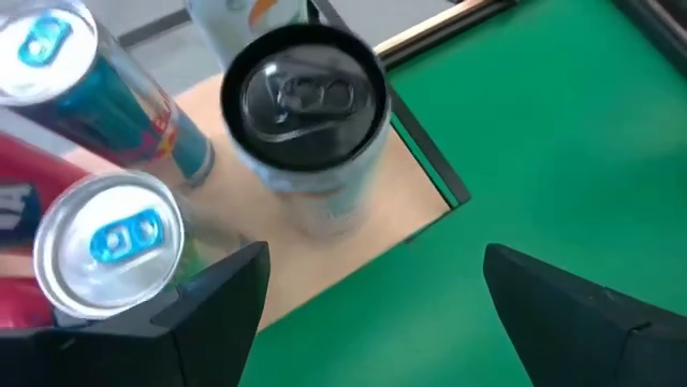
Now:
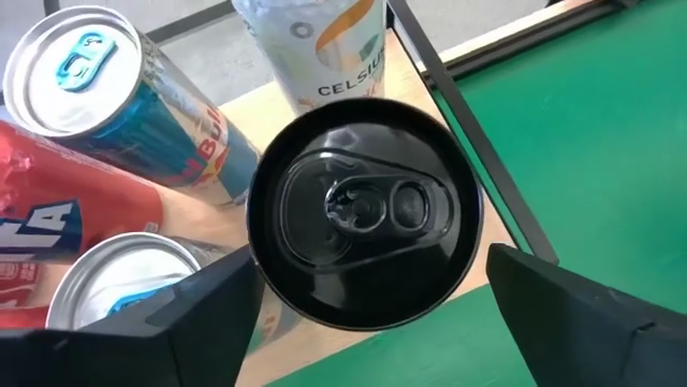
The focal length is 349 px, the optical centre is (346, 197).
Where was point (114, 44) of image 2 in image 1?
[69, 27]
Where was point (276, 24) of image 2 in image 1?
[213, 2]
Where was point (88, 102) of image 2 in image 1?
[47, 76]
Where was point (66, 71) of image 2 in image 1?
[26, 49]
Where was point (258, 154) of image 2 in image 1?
[206, 140]
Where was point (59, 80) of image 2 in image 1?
[21, 56]
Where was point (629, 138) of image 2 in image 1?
[533, 110]
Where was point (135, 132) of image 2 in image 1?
[94, 105]
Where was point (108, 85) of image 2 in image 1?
[68, 60]
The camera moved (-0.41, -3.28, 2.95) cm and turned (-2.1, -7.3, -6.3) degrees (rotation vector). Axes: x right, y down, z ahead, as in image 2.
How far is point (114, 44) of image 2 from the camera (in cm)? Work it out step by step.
In image 1: (69, 27)
Lens distortion: small
Corrected for the turn = (69, 27) rotated by (2.1, 7.3, 6.3) degrees = (150, 0)
Shift in y = 0 - 44 = -44 px
Pixels from centre = 0 - 197 = -197 px
Depth = (focal length * move down - pixels from centre * move ahead) / shift = (349 * (-3.28) - (-197) * 2.95) / (-44) = (-1144.72 - (-581.15)) / (-44) = -563.57 / (-44) = 12.8 cm
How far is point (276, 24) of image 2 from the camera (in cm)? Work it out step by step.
In image 1: (213, 2)
Lens distortion: small
Corrected for the turn = (213, 2) rotated by (2.1, 7.3, 6.3) degrees = (282, -19)
Shift in y = -19 - 24 = -43 px
Pixels from centre = -19 - 197 = -216 px
Depth = (focal length * move down - pixels from centre * move ahead) / shift = (349 * (-3.28) - (-216) * 2.95) / (-43) = (-1144.72 - (-637.2)) / (-43) = -507.52 / (-43) = 11.8 cm
